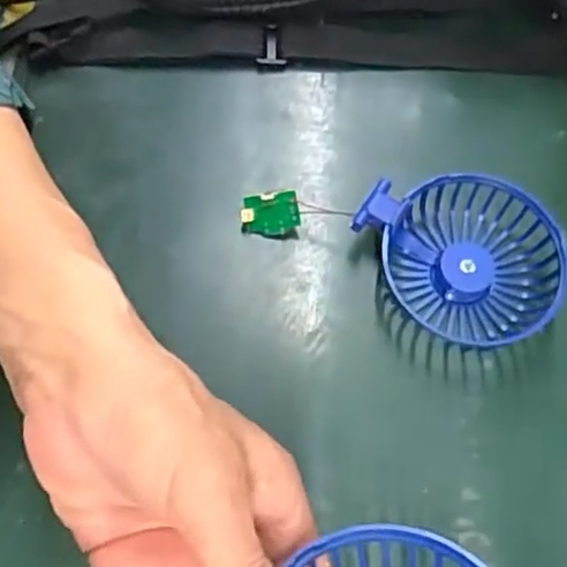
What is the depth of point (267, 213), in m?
0.377
